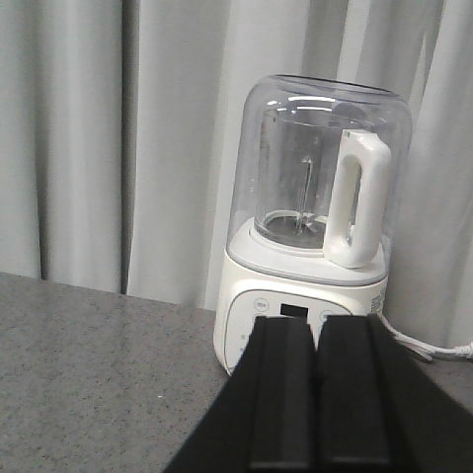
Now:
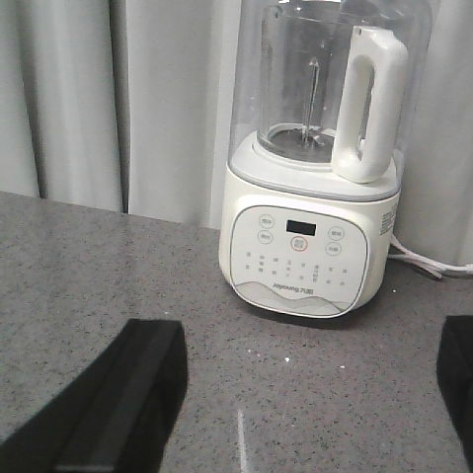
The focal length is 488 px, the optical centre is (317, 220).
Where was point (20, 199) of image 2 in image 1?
[22, 281]
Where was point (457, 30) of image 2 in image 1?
[436, 130]
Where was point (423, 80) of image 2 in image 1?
[407, 173]
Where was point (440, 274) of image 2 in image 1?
[430, 356]
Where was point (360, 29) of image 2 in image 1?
[349, 132]
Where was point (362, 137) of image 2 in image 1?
[352, 224]
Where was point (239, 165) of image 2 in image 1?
[236, 250]
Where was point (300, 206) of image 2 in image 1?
[293, 291]
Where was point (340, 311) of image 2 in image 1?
hidden
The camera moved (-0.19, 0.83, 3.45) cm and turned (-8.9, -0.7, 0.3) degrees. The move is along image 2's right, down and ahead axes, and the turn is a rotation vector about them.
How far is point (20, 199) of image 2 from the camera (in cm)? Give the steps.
In image 1: (22, 281)
Lens distortion: small
Without the rotation = (22, 281) rotated by (8.9, 0.7, -0.3) degrees = (32, 206)
Shift in x = 32 − 20 = 12 px
Pixels from centre = 32 − 317 = -285 px
Depth = (focal length × move right − pixels from centre × move ahead) ÷ shift = (488 × (-0.19) − (-285) × 3.45) ÷ 12 = (-92.72 − (-983.25)) ÷ 12 = 890.53 ÷ 12 = 74.2 cm
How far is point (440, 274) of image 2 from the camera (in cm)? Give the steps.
In image 1: (430, 356)
Lens distortion: small
Without the rotation = (430, 356) rotated by (8.9, 0.7, -0.3) degrees = (433, 277)
Shift in x = 433 − 440 = -7 px, too small to triangulate
Depth ≈ 69.2 cm
